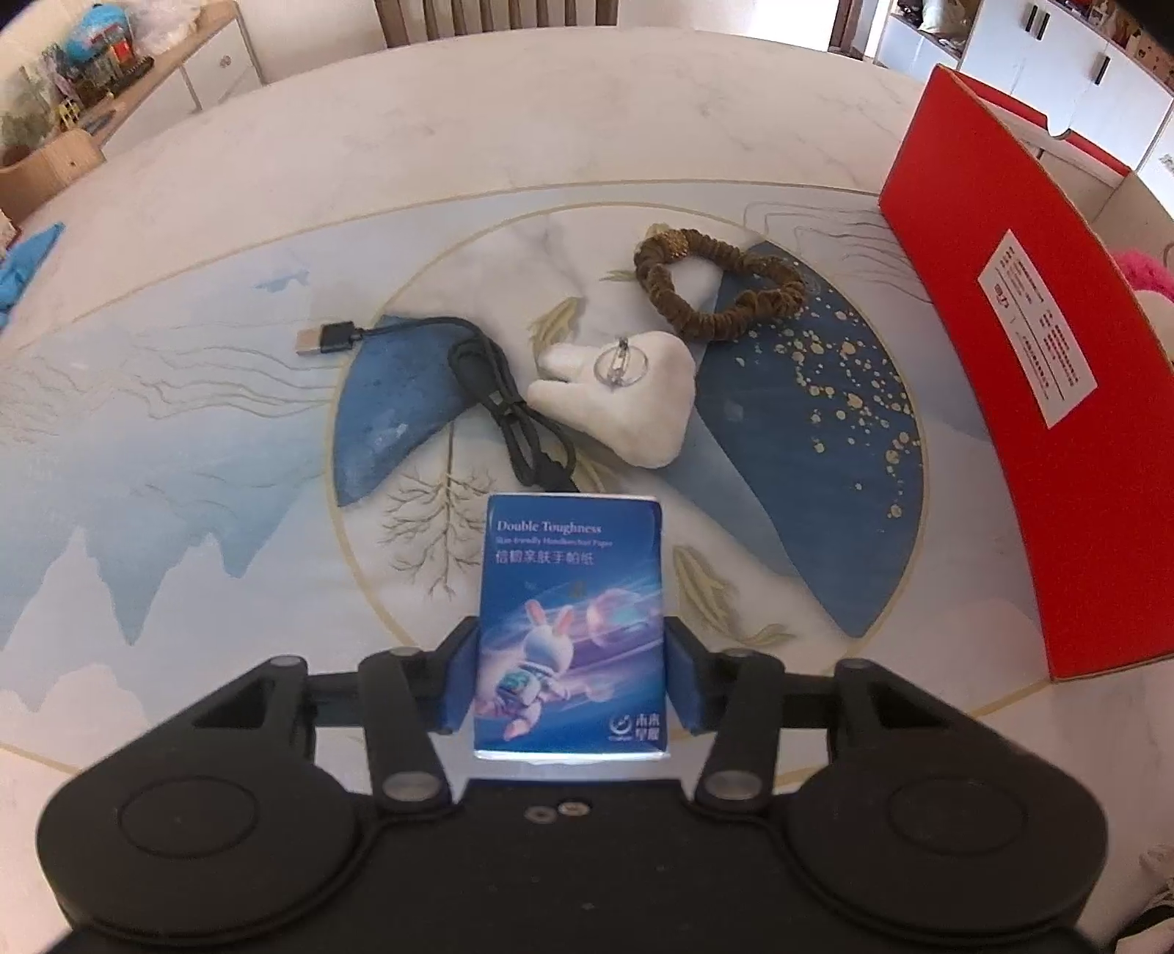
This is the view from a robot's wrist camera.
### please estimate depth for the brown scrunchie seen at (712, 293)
23.7 cm

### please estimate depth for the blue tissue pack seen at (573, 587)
14.9 cm

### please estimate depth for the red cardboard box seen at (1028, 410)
17.7 cm

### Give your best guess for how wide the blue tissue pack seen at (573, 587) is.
5.0 cm

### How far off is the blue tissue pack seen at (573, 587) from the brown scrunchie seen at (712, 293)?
16.2 cm

